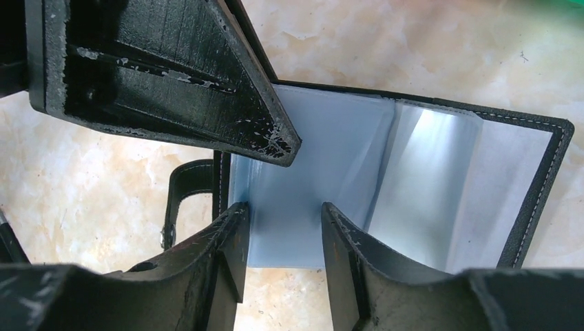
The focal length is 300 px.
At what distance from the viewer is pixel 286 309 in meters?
0.186

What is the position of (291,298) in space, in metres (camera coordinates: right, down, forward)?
(0.000, 0.082, 0.185)

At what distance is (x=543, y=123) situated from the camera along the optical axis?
0.136 meters

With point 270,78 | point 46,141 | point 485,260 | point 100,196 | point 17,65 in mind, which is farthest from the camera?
point 46,141

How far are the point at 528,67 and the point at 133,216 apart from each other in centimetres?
28.3

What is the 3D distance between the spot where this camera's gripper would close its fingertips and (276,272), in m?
0.063

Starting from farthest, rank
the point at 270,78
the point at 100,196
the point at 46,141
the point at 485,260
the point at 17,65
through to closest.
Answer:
1. the point at 46,141
2. the point at 100,196
3. the point at 485,260
4. the point at 270,78
5. the point at 17,65

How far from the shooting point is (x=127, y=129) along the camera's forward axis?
10.0 centimetres

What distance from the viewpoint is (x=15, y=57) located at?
8.2 cm

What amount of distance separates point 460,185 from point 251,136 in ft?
0.321

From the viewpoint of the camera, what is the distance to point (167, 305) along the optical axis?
0.159 ft

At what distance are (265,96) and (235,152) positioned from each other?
26mm

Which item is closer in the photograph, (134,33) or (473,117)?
(134,33)

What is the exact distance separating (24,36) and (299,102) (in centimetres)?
9.0

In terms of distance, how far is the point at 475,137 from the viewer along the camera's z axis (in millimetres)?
132

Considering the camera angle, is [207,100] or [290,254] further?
[290,254]

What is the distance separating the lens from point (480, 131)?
132mm

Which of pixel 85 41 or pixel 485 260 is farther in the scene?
pixel 485 260

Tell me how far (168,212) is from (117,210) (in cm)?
6.1

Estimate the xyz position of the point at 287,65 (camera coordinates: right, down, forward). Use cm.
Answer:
(-0.3, -7.1, 20.6)

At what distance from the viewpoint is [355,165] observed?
0.465ft

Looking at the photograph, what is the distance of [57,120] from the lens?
0.295m

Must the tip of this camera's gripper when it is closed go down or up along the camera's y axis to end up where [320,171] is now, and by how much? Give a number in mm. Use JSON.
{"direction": "up", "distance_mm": 19}

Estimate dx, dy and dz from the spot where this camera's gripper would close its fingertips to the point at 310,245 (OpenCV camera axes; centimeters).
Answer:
(1.3, 2.0, 0.4)

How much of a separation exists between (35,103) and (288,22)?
0.165 meters

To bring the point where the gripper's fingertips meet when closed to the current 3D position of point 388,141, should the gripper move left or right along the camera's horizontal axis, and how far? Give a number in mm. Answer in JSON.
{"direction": "right", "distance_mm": 49}

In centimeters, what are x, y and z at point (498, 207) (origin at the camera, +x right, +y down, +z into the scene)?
(10.2, 2.0, 14.5)
